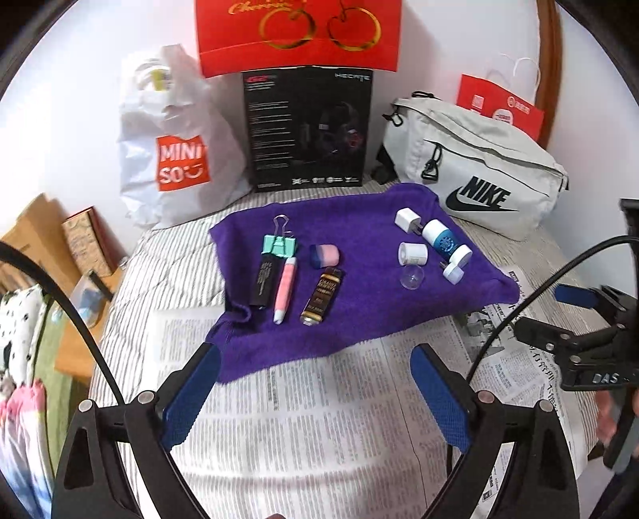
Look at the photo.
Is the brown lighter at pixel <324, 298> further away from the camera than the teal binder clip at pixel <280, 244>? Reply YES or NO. NO.
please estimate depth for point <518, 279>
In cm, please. Looks like 28.6 centimeters.
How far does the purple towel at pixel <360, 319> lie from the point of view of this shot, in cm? I'd say 24.6 centimeters.
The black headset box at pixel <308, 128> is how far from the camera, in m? The depth is 0.354 meters.
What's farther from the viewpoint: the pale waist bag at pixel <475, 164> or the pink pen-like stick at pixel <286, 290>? The more distant is the pale waist bag.
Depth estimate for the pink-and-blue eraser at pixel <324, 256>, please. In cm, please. Roughly 29.7 centimeters.
